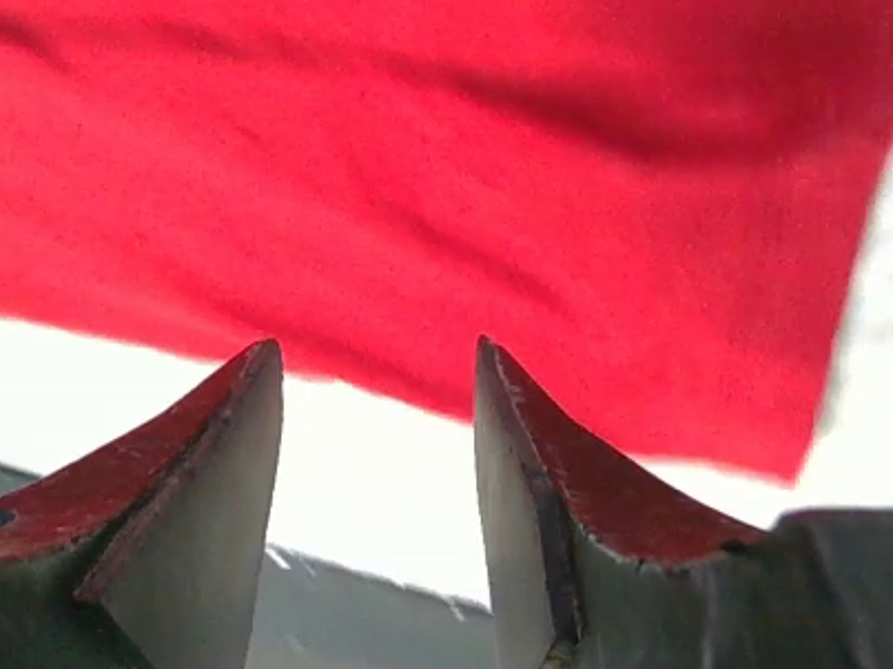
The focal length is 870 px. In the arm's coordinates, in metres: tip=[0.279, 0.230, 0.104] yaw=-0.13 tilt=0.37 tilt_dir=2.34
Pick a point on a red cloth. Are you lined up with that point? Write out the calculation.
Red cloth: pixel (375, 47)
Going straight down, the gripper lands at: (490, 126)
Offset right in the picture: about -0.029 m
Offset up in the picture: about 0.017 m
Picture right, in the arm's axes = (cos(yaw), sin(yaw)) = (cos(-0.13), sin(-0.13)) = (0.992, -0.130)
Picture up, in the arm's axes = (-sin(yaw), cos(yaw)) = (0.130, 0.992)
Move = offset right * picture right + offset up * picture up = -0.029 * (0.992, -0.130) + 0.017 * (0.130, 0.992) = (-0.027, 0.021) m
New position = tip + move = (0.279, 0.230) + (-0.027, 0.021) = (0.252, 0.251) m
Distance to move = sqrt((-0.027)^2 + 0.021^2) = 0.034 m
Lined up (within 0.02 m)? 0.034 >= 0.02, so no
